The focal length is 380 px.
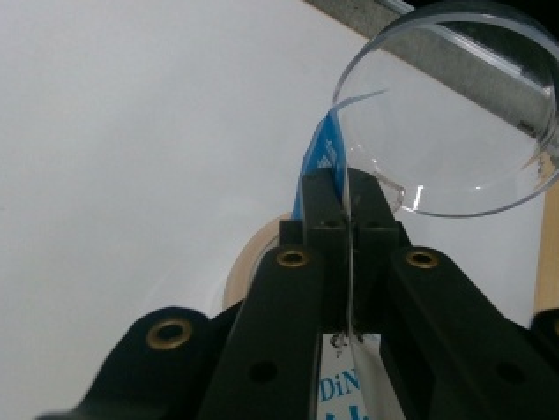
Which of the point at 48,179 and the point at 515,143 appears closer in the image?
the point at 515,143

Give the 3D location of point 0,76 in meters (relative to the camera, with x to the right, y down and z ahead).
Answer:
(-0.171, -0.082, 0.249)

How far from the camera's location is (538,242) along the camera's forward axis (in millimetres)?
312

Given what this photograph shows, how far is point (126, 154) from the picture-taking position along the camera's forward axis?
0.821ft

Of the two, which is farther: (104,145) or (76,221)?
(104,145)

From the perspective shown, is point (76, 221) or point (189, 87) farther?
point (189, 87)

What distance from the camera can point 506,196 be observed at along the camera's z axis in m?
0.134

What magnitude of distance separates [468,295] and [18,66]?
0.964 ft

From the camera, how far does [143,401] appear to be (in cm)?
5.0

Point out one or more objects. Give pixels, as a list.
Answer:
- round clear cup (464, 112)

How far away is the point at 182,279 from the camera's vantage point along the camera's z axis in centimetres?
23.1

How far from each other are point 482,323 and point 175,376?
0.046m

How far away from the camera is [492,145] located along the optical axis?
134 mm

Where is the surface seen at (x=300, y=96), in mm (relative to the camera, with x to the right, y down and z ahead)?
(17, -89, 301)

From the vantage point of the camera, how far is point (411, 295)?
0.217 ft

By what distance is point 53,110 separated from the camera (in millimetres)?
250

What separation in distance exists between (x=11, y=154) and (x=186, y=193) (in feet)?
0.327

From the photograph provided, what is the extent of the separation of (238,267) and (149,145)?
143 millimetres
